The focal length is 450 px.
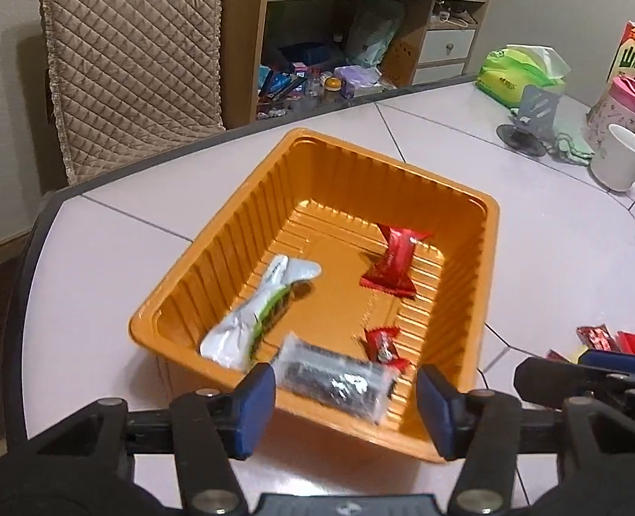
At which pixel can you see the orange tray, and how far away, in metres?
(486, 268), 0.345 metres

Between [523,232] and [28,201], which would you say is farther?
[28,201]

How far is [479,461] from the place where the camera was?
2.73 inches

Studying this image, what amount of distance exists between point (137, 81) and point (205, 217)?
71.3cm

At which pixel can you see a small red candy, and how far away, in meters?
(384, 348), 0.335 meters

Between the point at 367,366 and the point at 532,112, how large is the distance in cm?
50.0

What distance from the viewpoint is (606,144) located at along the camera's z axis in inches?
22.82

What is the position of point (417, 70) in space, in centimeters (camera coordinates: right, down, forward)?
(31.6, -61.0, 134.2)

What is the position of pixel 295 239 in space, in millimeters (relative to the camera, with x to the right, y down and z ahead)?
(-21, -17, 426)

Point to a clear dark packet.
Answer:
(336, 380)

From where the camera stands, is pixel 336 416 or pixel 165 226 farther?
pixel 165 226

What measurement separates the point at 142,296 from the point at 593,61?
1407mm

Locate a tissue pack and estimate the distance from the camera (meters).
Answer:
(523, 72), 0.691 meters

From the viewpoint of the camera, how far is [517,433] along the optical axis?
0.078 metres

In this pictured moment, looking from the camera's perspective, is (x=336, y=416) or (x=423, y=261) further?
(x=423, y=261)

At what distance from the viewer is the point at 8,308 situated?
0.325 m

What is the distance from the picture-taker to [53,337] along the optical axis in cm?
31.8

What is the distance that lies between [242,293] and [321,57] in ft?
3.792

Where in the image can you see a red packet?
[396, 259]

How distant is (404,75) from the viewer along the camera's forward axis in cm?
135.3

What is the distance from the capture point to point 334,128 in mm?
584

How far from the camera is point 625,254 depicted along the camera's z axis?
1.641ft

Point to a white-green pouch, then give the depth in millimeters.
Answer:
(257, 313), 328 millimeters
